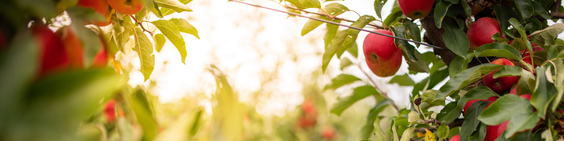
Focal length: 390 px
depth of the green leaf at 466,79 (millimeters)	514
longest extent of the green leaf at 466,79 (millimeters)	100
